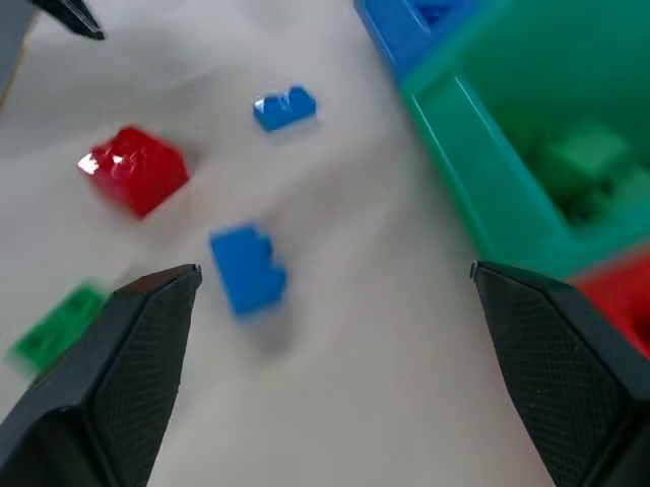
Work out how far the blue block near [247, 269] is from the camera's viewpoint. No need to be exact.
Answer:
Somewhere near 15 centimetres.
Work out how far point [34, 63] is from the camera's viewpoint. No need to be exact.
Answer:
Somewhere near 23 centimetres.
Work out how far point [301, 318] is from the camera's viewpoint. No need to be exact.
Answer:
Somewhere near 16 centimetres.
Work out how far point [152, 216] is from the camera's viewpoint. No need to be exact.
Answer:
Somewhere near 18 centimetres.
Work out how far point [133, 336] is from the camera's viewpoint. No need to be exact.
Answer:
Somewhere near 6 centimetres.
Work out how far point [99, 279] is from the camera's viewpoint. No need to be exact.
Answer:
Somewhere near 16 centimetres.
